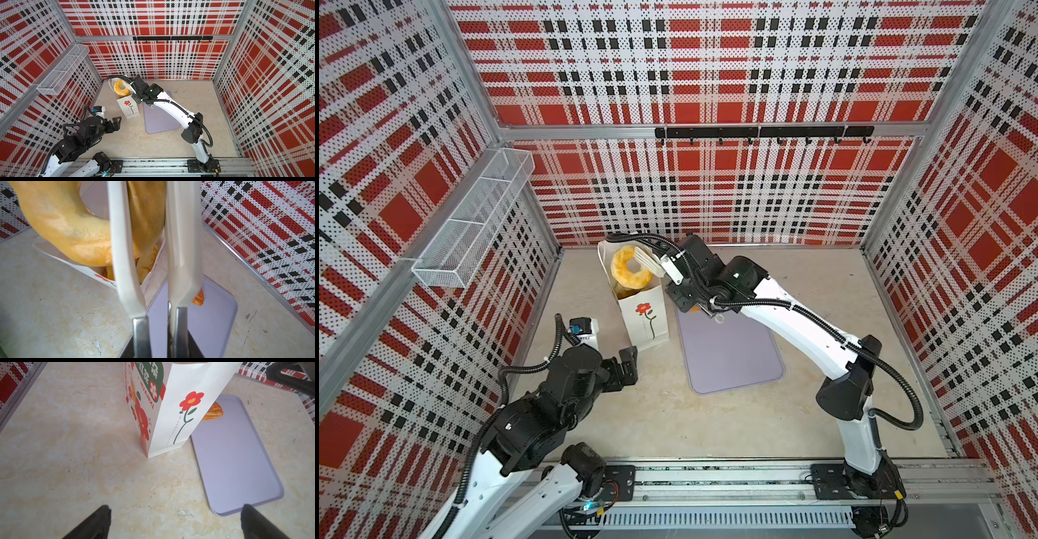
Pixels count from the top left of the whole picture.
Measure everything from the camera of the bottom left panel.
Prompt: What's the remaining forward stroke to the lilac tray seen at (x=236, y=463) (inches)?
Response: Around 11.0 in forward.

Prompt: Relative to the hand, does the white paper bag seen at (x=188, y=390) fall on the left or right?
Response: Confirmed: right.

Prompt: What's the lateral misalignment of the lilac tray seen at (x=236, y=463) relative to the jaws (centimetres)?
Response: Roughly 19.4 cm to the right.

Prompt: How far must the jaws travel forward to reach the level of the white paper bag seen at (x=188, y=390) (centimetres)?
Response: I'd say 12.5 cm.

